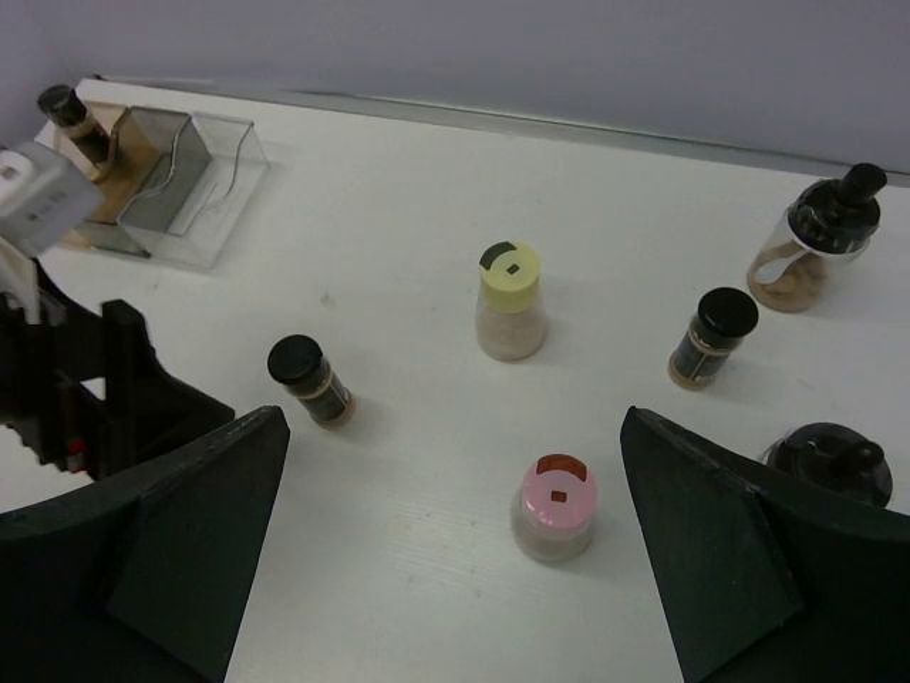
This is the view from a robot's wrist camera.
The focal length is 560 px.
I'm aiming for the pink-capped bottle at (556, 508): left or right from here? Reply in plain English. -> The pink-capped bottle at (556, 508) lies to the gripper's right.
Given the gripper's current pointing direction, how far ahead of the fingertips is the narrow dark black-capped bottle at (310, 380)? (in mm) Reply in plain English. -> The approach depth from the fingertips to the narrow dark black-capped bottle at (310, 380) is about 163 millimeters.
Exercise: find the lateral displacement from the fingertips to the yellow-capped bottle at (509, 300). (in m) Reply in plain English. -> Laterally, the yellow-capped bottle at (509, 300) lies away from the gripper tips by 0.044 meters to the right.
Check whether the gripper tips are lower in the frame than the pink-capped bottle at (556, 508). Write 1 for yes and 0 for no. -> 0.
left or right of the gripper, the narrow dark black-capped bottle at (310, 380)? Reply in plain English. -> For alignment with the narrow dark black-capped bottle at (310, 380), the direction of travel is left.
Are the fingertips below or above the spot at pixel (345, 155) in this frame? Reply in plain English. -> The fingertips appear below the spot at pixel (345, 155) in the frame.
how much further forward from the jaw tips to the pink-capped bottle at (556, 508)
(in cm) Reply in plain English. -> The gripper's remaining advance to be level with the pink-capped bottle at (556, 508) is 6.4 centimeters.
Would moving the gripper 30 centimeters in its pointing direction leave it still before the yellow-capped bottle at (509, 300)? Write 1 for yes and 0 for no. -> 0
